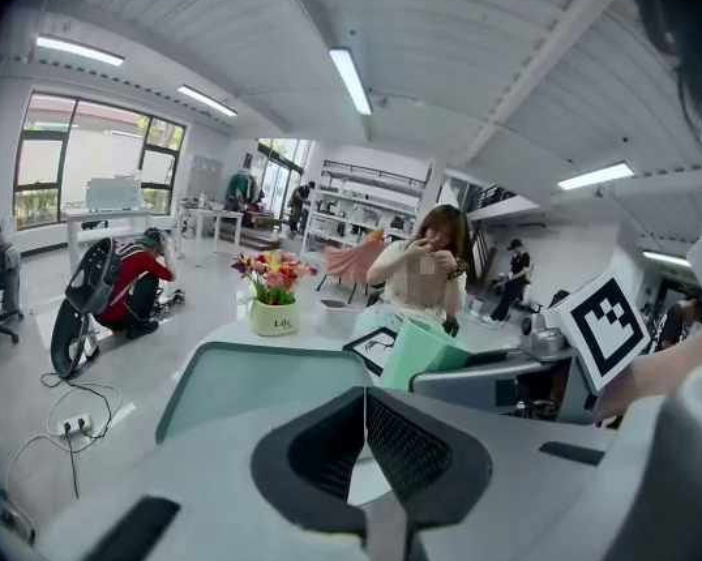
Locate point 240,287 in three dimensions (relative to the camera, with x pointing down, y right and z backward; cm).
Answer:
(7.3, -128.3, -215.4)

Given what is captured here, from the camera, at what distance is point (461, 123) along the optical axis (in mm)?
2179

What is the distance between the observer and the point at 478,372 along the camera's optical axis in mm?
113

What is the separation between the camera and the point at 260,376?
1.038 ft

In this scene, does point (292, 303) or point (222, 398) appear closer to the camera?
point (222, 398)

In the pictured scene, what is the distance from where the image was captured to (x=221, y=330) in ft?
1.313

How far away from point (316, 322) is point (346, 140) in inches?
167.48

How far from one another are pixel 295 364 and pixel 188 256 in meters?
3.239

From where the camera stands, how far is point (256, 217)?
15.618ft

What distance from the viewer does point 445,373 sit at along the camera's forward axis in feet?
0.420

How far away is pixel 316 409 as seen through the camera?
7.9 centimetres

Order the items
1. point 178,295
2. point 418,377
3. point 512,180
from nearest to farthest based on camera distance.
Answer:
point 418,377, point 178,295, point 512,180

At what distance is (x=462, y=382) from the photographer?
11.7 cm

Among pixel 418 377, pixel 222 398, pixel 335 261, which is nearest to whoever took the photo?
pixel 418 377

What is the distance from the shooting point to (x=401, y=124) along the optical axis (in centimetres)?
277.9

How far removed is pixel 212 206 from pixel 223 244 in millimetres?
1335

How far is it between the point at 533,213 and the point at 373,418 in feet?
19.859

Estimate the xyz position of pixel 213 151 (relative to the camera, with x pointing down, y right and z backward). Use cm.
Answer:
(-297.6, -317.5, -364.7)

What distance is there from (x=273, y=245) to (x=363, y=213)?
1.975m

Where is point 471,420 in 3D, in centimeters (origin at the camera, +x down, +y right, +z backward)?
(5.4, 4.6, -5.8)

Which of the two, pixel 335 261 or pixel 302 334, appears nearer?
pixel 302 334

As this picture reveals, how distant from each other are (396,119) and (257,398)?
3796mm

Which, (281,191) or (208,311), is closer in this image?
(208,311)
